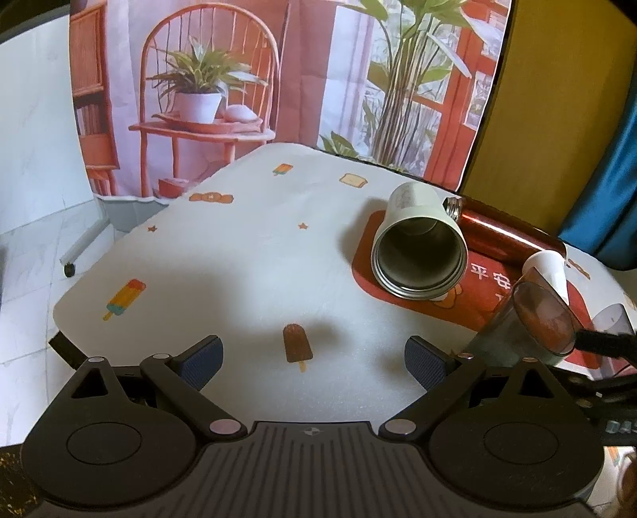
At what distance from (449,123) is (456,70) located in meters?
0.134

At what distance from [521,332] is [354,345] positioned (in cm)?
13.1

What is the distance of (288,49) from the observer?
0.528 meters

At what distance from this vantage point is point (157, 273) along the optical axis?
25.9cm

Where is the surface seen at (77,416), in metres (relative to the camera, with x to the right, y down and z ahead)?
(-0.058, 0.037, 0.049)

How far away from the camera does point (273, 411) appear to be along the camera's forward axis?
0.610ft

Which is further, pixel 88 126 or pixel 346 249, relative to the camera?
pixel 88 126

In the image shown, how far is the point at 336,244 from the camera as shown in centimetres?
32.6

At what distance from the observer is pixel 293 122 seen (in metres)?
0.657

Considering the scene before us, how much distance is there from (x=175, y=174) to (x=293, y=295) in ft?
2.343

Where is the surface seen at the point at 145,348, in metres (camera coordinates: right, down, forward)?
(-0.131, 0.062, 0.201)

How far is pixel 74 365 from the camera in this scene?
17.3 cm

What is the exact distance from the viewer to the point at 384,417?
0.191m

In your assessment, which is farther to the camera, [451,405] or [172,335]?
[172,335]

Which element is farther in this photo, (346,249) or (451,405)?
(346,249)

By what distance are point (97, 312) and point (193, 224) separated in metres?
0.151

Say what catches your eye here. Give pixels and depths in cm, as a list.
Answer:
- white tablecloth (239, 259): 28.9 cm

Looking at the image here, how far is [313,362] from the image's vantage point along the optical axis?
218 millimetres
